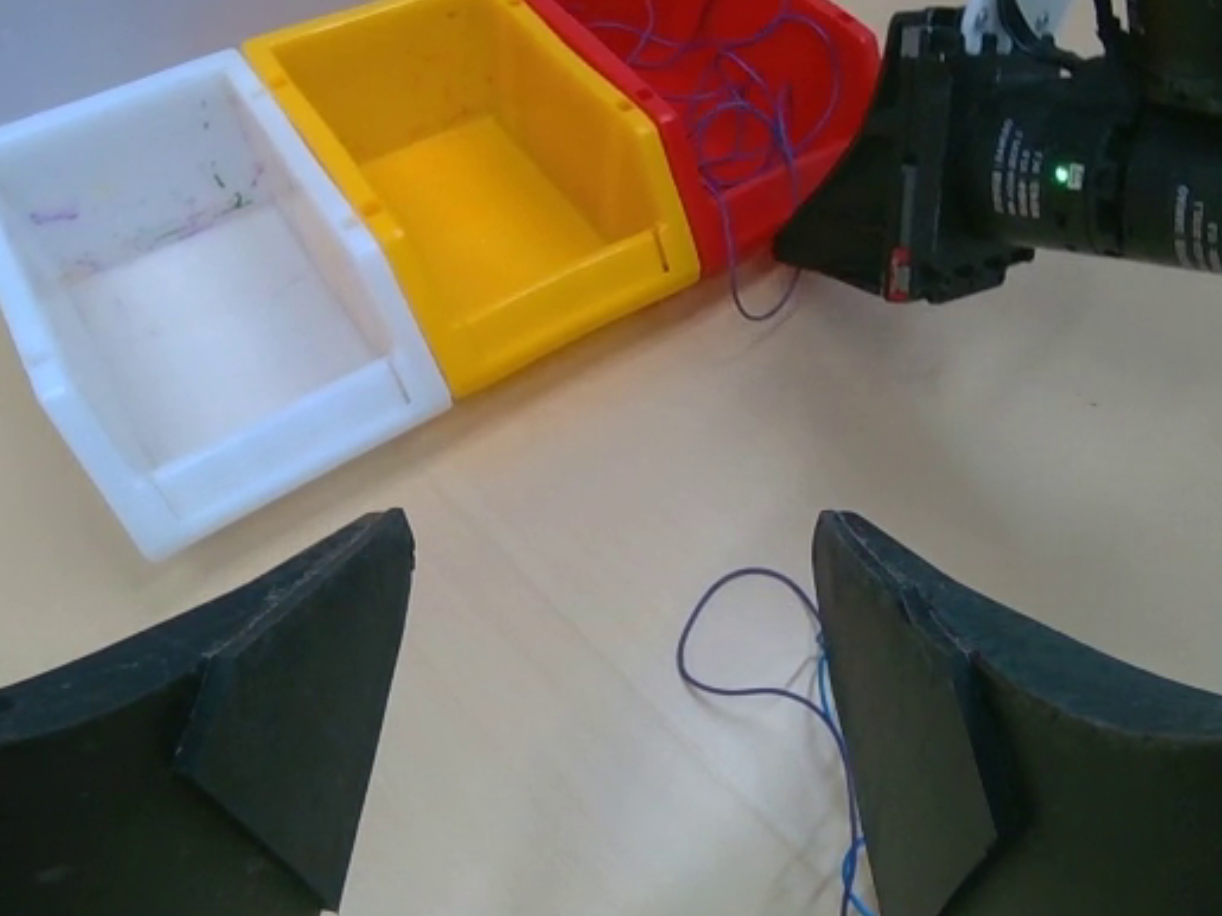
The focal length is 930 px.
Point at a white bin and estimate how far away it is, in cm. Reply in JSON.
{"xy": [221, 342], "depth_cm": 40.3}
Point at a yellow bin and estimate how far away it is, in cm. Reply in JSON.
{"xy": [511, 186], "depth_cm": 46.1}
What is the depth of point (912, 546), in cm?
37.3
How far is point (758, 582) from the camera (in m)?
0.361
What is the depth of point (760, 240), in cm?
41.2
